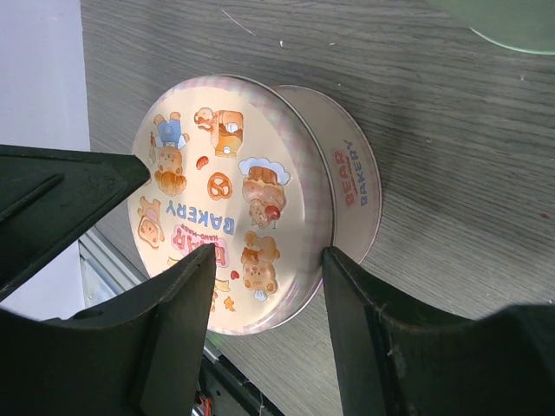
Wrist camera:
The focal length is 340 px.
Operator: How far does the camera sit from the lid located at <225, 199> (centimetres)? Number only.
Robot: 15.8
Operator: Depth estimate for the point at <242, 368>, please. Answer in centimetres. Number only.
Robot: 32.4
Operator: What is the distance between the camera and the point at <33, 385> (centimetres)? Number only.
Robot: 4.3
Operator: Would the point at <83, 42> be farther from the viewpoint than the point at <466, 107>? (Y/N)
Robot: Y
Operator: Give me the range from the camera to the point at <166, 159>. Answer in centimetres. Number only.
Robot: 17.7
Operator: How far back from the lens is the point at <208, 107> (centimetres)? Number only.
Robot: 15.6
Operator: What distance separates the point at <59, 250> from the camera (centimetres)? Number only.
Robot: 14.0
